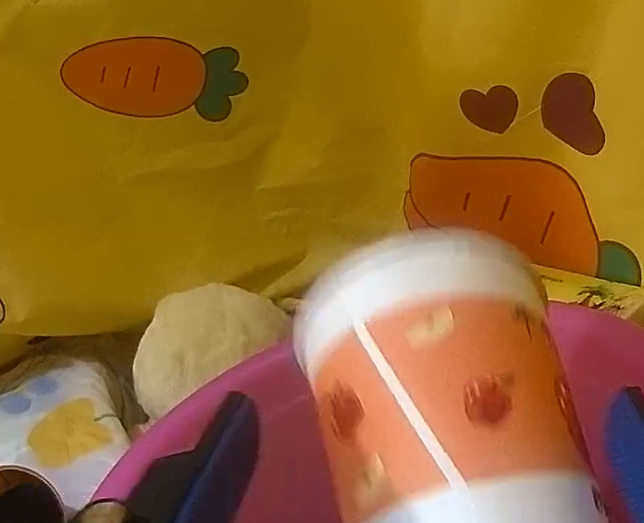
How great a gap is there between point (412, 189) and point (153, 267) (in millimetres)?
256

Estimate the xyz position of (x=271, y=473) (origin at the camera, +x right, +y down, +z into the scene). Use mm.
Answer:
(-28, 104, 269)

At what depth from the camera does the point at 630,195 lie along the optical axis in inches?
11.32

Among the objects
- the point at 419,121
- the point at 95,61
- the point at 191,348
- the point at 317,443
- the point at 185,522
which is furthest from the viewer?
the point at 95,61

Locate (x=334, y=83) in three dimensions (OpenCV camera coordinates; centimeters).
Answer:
(0.8, -15.5, 48.4)

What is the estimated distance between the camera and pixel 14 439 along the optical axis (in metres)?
0.393

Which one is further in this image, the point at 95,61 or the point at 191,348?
the point at 95,61

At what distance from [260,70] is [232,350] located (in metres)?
0.250

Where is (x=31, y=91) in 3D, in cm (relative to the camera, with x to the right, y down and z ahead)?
(-27.4, -15.1, 46.3)

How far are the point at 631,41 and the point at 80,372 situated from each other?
478mm

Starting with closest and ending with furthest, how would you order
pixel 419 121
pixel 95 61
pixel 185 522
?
pixel 185 522
pixel 419 121
pixel 95 61

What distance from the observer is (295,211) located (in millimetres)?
558

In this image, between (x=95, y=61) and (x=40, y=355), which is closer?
(x=95, y=61)

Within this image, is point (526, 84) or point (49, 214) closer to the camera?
point (526, 84)

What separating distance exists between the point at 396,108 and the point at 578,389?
0.874 feet

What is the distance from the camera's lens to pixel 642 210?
0.284 m

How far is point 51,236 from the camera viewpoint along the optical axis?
0.470 metres

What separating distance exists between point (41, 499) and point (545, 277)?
13.79 inches

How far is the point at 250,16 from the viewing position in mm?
471

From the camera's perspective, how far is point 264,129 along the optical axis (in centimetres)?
52.3

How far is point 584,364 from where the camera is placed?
0.211 m

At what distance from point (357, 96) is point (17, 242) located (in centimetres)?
32.2

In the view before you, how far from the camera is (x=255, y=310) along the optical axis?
17.68 inches
